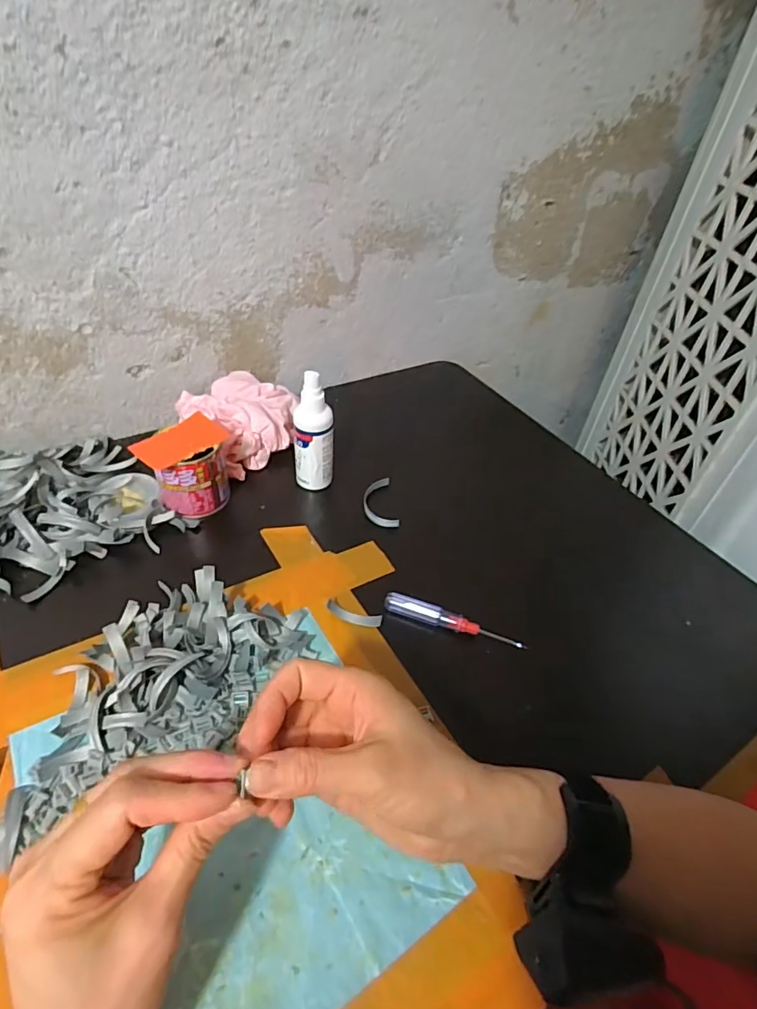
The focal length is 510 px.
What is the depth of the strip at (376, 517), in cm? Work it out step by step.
Opposite edges: (379, 479), (391, 529)
Actual span across the line of sight ≈ 5.4 cm
Span in pixels = √((391 - 379)² + (529 - 479)²) = 51 px
Depth = focal length · actual span / span in pixels = 510 · 5.4 / 51 = 54.0 cm
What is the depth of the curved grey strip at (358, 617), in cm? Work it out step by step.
Opposite edges: (327, 608), (381, 624)
Actual span across the line of sight ≈ 4.8 cm
Span in pixels = √((381 - 327)² + (624 - 608)²) = 56 px
Depth = focal length · actual span / span in pixels = 510 · 4.8 / 56 = 43.7 cm
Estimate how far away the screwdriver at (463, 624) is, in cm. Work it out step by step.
Opposite edges: (384, 600), (525, 647)
Actual span across the line of sight ≈ 12.6 cm
Span in pixels = √((525 - 384)² + (647 - 600)²) = 149 px
Depth = focal length · actual span / span in pixels = 510 · 12.6 / 149 = 43.1 cm
